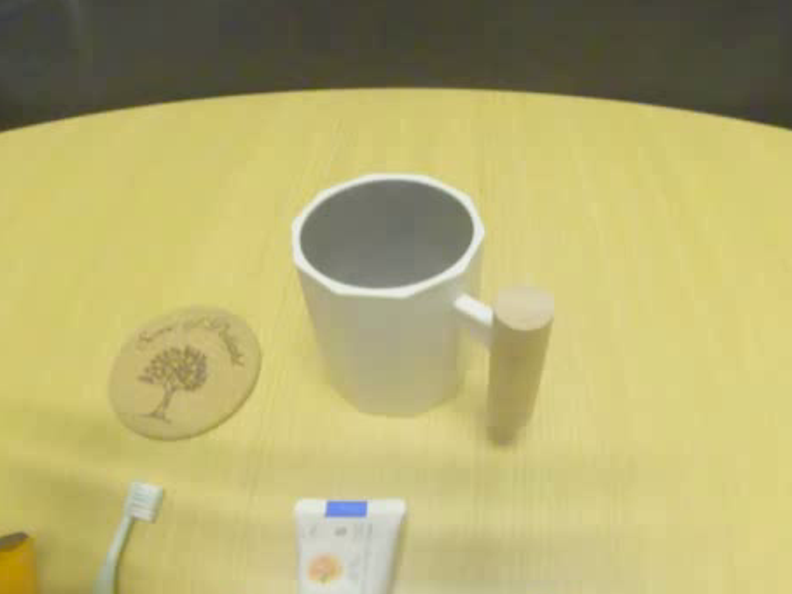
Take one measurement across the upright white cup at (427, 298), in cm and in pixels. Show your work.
Real span ≈ 8.9 cm
Edges: (301, 277), (549, 320)
Span in the image = √((549 − 301)² + (320 − 277)²) = 252 px
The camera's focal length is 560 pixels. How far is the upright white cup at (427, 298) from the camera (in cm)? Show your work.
Depth = focal length × real span / span in the image = 560 × 8.9 / 252 = 19.8 cm
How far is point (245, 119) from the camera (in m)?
0.460
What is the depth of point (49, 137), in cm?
49.4
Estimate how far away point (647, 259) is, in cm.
32.2
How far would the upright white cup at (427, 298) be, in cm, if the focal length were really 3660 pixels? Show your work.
Depth = focal length × real span / span in the image = 3660 × 8.9 / 252 = 129.3 cm
